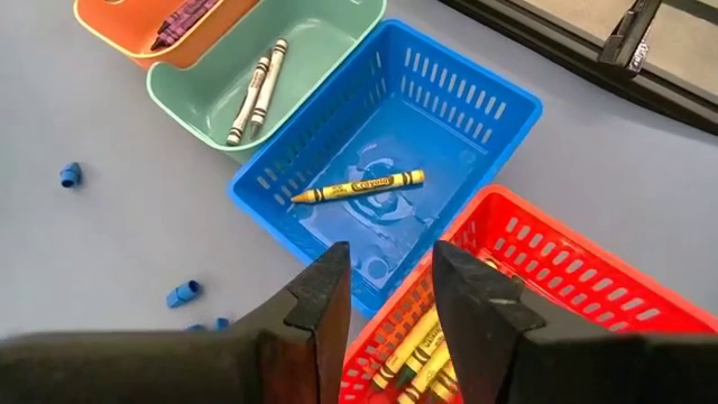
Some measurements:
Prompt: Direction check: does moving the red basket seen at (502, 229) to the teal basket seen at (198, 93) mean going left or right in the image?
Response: left

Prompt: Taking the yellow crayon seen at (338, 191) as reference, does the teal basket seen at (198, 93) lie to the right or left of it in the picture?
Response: left

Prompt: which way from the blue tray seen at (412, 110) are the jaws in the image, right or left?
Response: left

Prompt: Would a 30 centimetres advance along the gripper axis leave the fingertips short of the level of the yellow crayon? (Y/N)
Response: N

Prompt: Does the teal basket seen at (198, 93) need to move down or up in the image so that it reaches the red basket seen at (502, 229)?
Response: down

